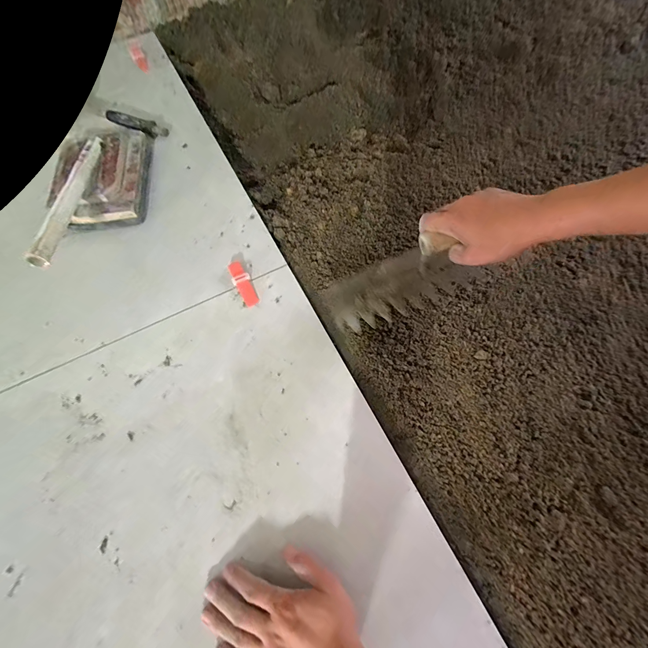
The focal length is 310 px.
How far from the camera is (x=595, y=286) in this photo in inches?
20.24

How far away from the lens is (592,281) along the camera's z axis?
51.7cm

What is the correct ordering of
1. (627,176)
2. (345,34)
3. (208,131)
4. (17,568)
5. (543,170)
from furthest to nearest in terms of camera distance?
1. (345,34)
2. (208,131)
3. (543,170)
4. (17,568)
5. (627,176)

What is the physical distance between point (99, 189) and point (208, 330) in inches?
13.03

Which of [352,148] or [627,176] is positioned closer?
[627,176]

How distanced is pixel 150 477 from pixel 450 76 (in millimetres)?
1007

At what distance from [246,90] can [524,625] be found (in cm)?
110.8

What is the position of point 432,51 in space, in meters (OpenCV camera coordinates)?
(0.266, -0.666, 0.756)

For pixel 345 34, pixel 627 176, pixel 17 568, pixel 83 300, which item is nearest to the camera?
pixel 627 176

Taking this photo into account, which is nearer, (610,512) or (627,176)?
(627,176)

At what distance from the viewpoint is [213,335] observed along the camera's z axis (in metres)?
0.492

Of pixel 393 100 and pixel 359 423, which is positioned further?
pixel 393 100

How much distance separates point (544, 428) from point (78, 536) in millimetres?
630

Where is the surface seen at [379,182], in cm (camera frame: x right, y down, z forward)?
(11.1, -28.2, 61.7)

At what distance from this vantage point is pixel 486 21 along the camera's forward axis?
0.829 metres

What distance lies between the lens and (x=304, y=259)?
55.0cm

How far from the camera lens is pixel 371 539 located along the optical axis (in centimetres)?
37.7

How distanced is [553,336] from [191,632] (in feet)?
2.014

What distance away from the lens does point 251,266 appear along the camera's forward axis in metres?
0.542

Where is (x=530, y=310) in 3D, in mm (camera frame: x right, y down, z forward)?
(333, -22, 499)

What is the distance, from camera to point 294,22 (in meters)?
0.816

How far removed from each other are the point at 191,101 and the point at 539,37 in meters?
0.851

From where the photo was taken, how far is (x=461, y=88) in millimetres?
711
